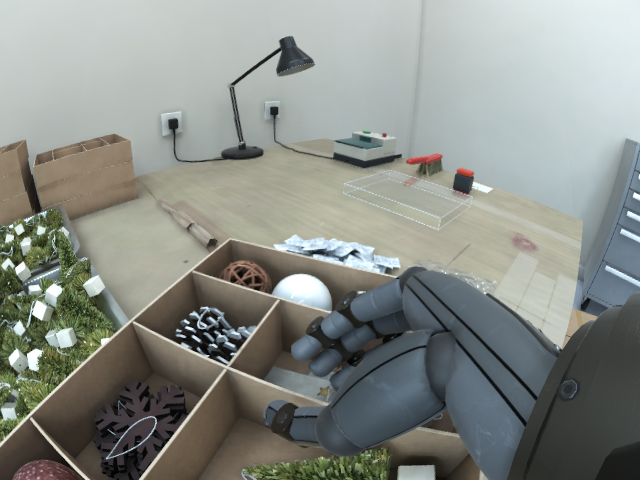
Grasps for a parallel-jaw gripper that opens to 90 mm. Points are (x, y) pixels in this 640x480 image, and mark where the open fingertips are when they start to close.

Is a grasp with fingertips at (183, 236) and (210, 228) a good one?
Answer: Yes

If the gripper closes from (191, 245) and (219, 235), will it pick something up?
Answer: Yes

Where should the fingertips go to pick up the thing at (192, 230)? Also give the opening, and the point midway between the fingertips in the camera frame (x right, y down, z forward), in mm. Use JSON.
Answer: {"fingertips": [[187, 241], [212, 230]], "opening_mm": 64, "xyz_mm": [-241, -8, 620]}

